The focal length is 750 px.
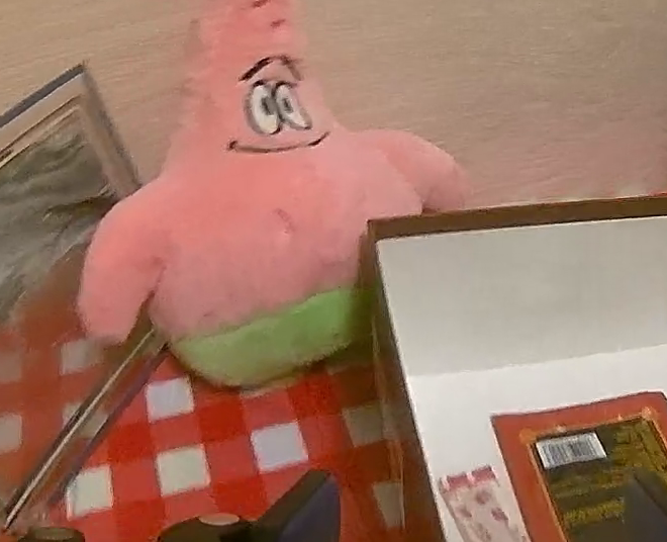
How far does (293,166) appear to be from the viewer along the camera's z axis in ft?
1.256

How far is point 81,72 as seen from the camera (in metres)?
0.412

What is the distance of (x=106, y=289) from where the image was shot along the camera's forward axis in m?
0.379

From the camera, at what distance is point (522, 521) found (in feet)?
1.178

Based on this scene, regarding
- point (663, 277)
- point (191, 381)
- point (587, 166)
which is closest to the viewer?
point (663, 277)

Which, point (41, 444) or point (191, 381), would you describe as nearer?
point (41, 444)

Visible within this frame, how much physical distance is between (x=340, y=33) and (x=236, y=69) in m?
0.093

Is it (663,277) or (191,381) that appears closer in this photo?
(663,277)

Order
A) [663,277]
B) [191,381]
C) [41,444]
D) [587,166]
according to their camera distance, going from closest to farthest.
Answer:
[41,444] → [663,277] → [191,381] → [587,166]

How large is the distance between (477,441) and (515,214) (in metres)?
0.126

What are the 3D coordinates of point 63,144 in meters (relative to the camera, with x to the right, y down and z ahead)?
(-0.152, -0.070, 0.398)

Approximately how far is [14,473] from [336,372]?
0.198m

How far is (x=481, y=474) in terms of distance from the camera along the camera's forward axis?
384 mm

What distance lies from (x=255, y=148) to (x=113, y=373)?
15.5cm

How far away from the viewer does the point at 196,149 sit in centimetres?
39.2

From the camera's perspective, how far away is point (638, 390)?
0.422 metres

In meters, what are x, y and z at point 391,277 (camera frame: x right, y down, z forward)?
(0.030, 0.003, 0.392)

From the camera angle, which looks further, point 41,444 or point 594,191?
point 594,191

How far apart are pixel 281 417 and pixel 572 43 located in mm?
318

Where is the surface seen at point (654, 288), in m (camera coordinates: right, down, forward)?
(0.187, 0.010, 0.415)

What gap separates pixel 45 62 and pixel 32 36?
18mm

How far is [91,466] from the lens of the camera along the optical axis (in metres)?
0.405

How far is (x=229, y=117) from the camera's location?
1.287ft
